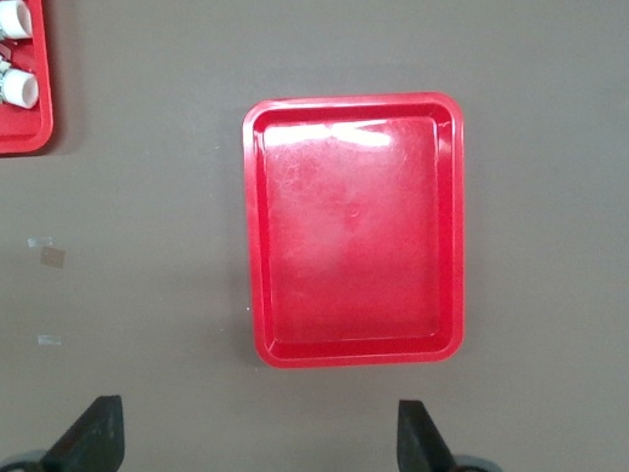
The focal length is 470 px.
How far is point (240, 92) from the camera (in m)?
0.582
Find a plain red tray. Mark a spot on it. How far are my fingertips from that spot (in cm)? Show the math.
Where the fingertips would meet: at (264, 409), depth ≈ 16.4 cm
Plain red tray: at (356, 185), depth ≈ 59.5 cm
Forward = object depth − fingertip depth = 59.5 − 16.4 = 43.1 cm
Right of the fingertips ≈ 8.7 cm
Down from the fingertips ≈ -12.7 cm
Distance = √(forward² + right² + down²) = √(43.1² + 8.7² + (-12.7)²) = 45.8 cm
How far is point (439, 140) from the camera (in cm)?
58.5
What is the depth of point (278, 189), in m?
0.595
